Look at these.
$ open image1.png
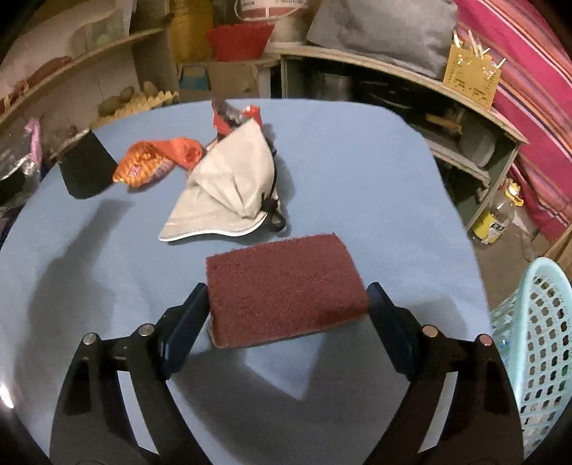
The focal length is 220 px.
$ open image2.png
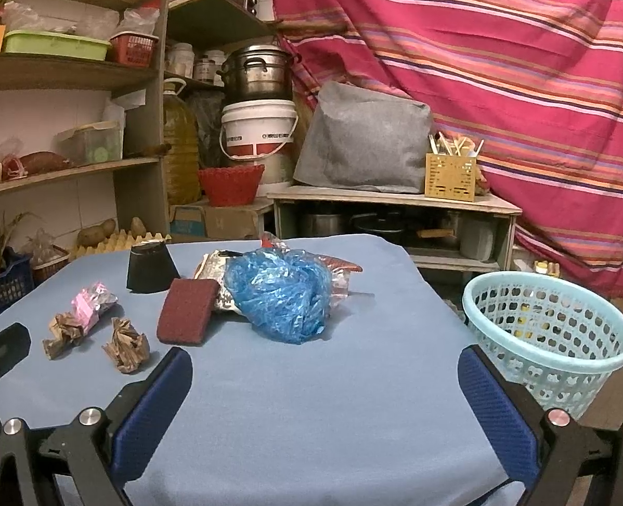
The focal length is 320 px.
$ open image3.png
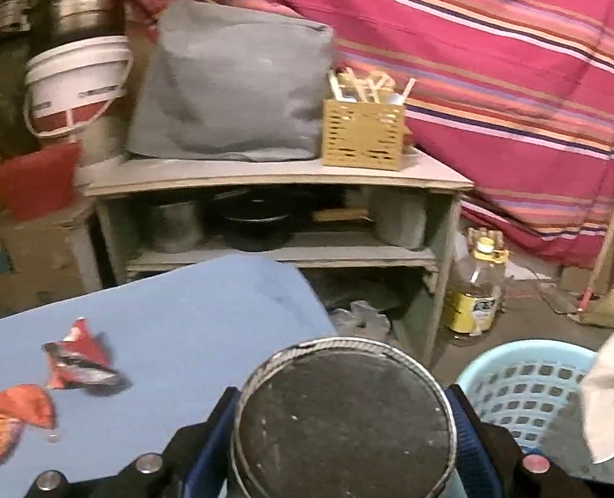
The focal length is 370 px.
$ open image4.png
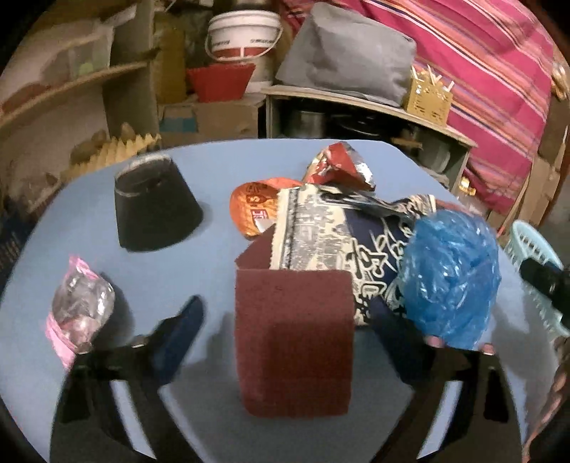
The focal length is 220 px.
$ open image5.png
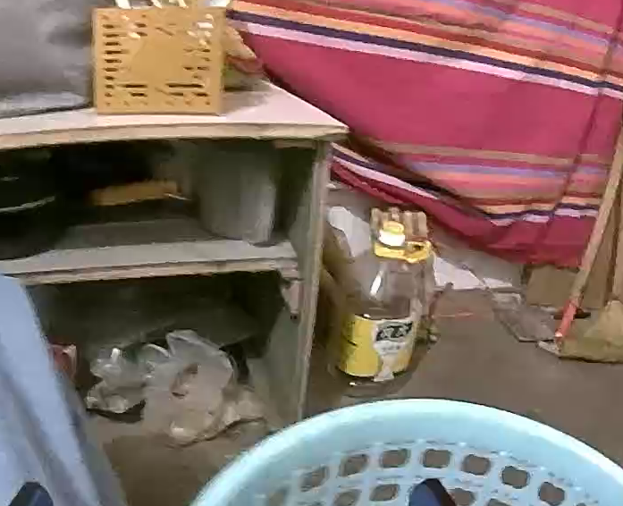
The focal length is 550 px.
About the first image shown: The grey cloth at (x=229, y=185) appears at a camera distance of six inches.
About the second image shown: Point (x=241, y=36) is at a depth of forty-eight inches.
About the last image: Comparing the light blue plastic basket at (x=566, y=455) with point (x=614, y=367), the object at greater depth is point (x=614, y=367).
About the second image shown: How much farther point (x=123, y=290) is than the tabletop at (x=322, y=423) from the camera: ten inches.
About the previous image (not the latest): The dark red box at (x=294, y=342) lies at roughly four inches from the camera.
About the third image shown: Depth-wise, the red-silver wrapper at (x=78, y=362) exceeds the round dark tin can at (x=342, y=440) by six inches.
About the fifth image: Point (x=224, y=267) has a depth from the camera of twenty-nine inches.
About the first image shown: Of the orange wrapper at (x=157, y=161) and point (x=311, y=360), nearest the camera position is point (x=311, y=360).
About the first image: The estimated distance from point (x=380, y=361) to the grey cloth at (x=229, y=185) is six inches.
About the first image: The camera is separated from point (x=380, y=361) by four inches.
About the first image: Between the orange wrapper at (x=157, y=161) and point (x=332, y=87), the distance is twenty-four inches.
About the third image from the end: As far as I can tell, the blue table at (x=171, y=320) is fourteen inches from the camera.
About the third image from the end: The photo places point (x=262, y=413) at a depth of three inches.
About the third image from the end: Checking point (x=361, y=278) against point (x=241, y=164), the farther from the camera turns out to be point (x=361, y=278).
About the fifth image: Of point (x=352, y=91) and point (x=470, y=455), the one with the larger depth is point (x=352, y=91).
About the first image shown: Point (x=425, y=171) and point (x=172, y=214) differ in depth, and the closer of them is point (x=172, y=214).
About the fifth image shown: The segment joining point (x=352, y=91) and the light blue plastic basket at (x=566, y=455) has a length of thirty-four inches.
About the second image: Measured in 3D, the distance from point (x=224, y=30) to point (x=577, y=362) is sixty inches.
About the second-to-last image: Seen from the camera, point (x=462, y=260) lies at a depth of three inches.
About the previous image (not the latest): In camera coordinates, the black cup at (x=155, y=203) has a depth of six inches.
